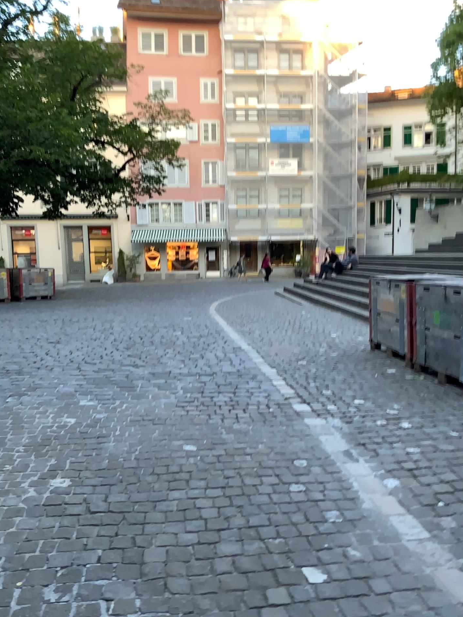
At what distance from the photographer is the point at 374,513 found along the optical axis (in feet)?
8.34

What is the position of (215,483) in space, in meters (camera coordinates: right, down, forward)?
(-0.09, 0.96, 2.86)

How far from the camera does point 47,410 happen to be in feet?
13.2

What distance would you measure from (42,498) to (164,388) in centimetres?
211

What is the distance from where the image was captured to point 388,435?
3.56 meters

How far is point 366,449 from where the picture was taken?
3.33 meters

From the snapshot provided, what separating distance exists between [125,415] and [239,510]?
166 centimetres

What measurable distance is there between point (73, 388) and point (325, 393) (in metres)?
2.23

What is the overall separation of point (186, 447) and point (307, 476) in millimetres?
844

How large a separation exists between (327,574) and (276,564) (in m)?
0.21

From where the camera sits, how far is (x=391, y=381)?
4.79 metres

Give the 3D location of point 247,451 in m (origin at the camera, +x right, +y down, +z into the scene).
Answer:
(0.10, 0.91, 3.31)

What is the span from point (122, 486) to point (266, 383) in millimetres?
2263

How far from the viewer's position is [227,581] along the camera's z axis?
2.04 meters

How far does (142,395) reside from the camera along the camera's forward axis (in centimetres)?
449

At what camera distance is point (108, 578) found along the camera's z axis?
2.03 m

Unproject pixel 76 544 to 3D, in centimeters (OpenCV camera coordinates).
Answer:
(-67, 102, 226)

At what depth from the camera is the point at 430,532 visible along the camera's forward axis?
7.80 feet
